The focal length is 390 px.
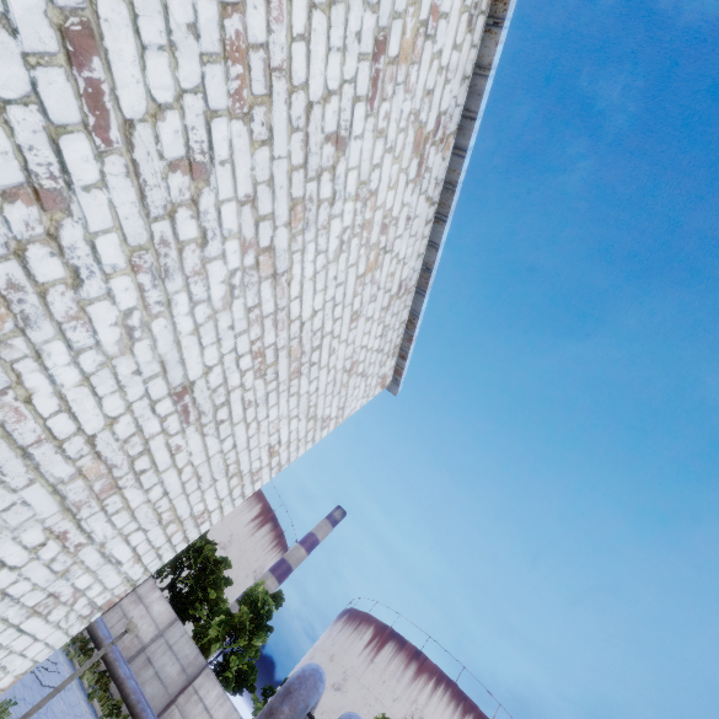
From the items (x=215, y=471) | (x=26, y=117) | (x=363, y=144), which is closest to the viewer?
(x=26, y=117)

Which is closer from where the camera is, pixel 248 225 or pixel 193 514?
pixel 248 225

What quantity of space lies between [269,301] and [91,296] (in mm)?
2298

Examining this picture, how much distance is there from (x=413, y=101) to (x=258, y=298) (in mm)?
3572

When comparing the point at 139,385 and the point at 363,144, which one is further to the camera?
the point at 363,144

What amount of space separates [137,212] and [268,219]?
156 centimetres

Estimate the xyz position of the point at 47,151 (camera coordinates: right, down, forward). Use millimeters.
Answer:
(-2323, -1547, 2852)

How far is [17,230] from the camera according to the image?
298cm

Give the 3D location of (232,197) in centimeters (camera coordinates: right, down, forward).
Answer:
(-138, -177, 422)

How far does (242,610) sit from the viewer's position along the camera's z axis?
76.0ft

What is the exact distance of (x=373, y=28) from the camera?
4.38 meters

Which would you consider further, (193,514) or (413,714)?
(413,714)

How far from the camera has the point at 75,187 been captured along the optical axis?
3105mm

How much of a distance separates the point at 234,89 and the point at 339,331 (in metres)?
4.48

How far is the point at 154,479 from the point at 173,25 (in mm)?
5473

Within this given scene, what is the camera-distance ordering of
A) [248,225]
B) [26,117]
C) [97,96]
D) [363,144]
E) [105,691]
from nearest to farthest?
[26,117] < [97,96] < [248,225] < [363,144] < [105,691]

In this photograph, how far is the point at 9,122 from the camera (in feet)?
8.59

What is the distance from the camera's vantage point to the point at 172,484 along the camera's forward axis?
20.5 ft

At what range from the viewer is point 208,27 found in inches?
125

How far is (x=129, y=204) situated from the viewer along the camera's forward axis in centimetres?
348

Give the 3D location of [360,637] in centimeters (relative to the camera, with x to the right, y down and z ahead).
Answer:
(11, 5613, 8096)

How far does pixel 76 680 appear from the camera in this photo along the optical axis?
51.6ft

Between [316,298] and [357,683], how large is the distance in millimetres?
89095
